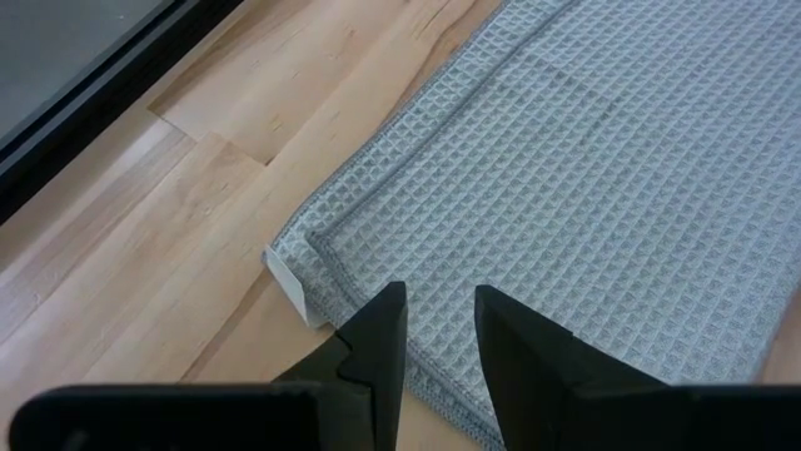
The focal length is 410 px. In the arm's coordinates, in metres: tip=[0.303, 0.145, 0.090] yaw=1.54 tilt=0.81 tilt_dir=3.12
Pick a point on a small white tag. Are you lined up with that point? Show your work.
Small white tag: at (287, 278)
Where the gripper would land, going straight down: (429, 352)
Error right in the image ≈ -0.068 m
Error up in the image ≈ 0.034 m
Image right, in the arm's axes = (cos(yaw), sin(yaw)) = (cos(1.54), sin(1.54)) = (0.031, 1.000)
Image up, in the arm's axes = (-sin(yaw), cos(yaw)) = (-1.000, 0.031)
Move = error right · image right + error up · image up = -0.068 · (0.031, 1.000) + 0.034 · (-1.000, 0.031) = (-0.036, -0.067) m
Target = tip + move = (0.303, 0.145) + (-0.036, -0.067) = (0.267, 0.078) m
Distance to move = √((-0.036)² + (-0.067)²) = 0.076 m
Lined up (within 0.02 m)? 0.076 ≥ 0.02, so no
